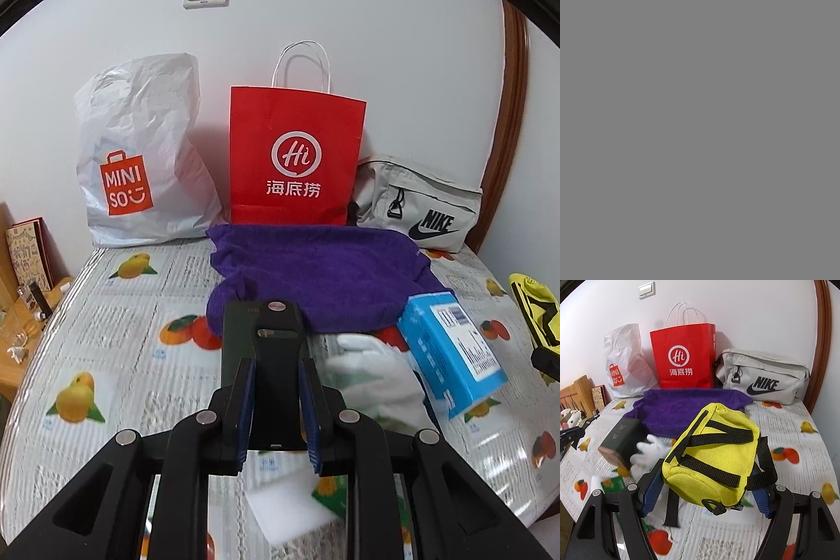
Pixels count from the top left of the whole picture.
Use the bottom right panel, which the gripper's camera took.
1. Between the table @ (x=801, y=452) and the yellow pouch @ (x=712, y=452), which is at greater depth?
the table
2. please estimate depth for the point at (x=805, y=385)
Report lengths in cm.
approximately 49.8 centimetres
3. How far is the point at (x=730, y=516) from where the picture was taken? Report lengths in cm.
approximately 18.4 centimetres
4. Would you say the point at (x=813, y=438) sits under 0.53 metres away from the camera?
yep
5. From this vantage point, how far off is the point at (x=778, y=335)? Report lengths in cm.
approximately 40.7 centimetres
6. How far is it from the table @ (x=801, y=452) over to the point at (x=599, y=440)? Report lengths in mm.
approximately 617 millimetres
